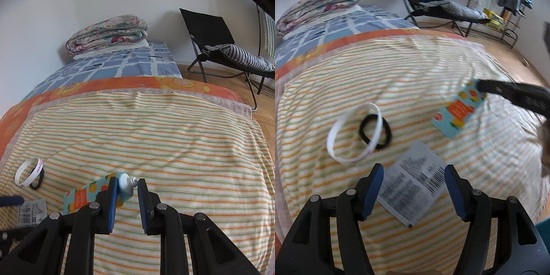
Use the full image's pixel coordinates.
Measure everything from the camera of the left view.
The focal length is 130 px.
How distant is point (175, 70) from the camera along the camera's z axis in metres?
0.465

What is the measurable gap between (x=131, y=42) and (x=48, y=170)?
3.664 feet

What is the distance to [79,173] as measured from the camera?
166 mm

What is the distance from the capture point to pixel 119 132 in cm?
21.1

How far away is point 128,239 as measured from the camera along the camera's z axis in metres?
0.109

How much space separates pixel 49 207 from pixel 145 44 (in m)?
1.211

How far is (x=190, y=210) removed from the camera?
125mm

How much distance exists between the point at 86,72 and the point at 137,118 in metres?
0.545

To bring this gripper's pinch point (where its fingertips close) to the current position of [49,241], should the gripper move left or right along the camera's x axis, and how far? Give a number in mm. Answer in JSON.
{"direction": "left", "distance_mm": 32}

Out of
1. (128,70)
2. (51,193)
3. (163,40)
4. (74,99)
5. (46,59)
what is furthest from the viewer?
(163,40)

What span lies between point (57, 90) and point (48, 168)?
40.2 centimetres

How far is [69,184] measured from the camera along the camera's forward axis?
155mm

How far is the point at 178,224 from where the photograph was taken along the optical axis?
0.196 ft

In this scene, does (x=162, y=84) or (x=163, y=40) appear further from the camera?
(x=163, y=40)

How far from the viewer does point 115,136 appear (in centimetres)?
20.6

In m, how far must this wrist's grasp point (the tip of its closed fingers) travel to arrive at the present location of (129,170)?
0.040

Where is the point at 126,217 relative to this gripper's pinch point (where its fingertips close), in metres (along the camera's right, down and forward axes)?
(-0.001, 0.044, 0.001)

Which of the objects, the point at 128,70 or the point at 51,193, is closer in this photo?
the point at 51,193

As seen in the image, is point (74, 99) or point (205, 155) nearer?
point (205, 155)

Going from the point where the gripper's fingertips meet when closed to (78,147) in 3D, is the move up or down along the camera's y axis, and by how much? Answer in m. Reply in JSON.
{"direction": "up", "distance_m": 0.031}

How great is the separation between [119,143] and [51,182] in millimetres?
125

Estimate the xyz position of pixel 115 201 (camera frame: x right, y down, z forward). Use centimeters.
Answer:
(-1.5, 4.5, 8.3)

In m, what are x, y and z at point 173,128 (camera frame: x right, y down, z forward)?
(0.059, -0.014, 0.208)

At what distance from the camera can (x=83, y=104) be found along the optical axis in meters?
0.278

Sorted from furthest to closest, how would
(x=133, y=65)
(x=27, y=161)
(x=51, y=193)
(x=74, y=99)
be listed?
1. (x=133, y=65)
2. (x=74, y=99)
3. (x=27, y=161)
4. (x=51, y=193)

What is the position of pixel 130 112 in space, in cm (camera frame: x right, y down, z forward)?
(-1.3, -4.7, 24.3)

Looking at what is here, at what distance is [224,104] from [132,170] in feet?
0.853
